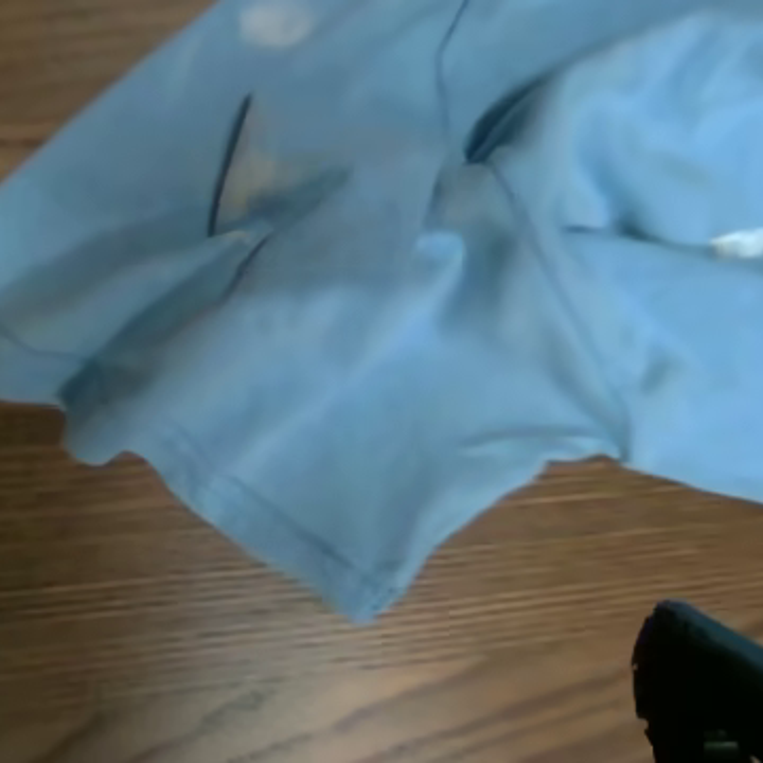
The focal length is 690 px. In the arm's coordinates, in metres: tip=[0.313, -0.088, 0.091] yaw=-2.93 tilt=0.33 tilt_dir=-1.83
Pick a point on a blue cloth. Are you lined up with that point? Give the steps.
Blue cloth: at (433, 244)
Where the gripper would land: (259, 452)
Error right in the picture ≈ 0.046 m
Error up in the picture ≈ 0.057 m
Picture right, in the arm's axes = (cos(yaw), sin(yaw)) = (cos(-2.93), sin(-2.93)) = (-0.978, -0.210)
Picture up, in the arm's axes = (-sin(yaw), cos(yaw)) = (0.210, -0.978)
Move = error right × picture right + error up × picture up = 0.046 × (-0.978, -0.210) + 0.057 × (0.210, -0.978) = (-0.033, -0.065) m
New position = tip + move = (0.313, -0.088) + (-0.033, -0.065) = (0.280, -0.153) m
Length of the move = √((-0.033)² + (-0.065)²) = 0.073 m
Lined up (within 0.02 m)? 0.073 ≥ 0.02, so no
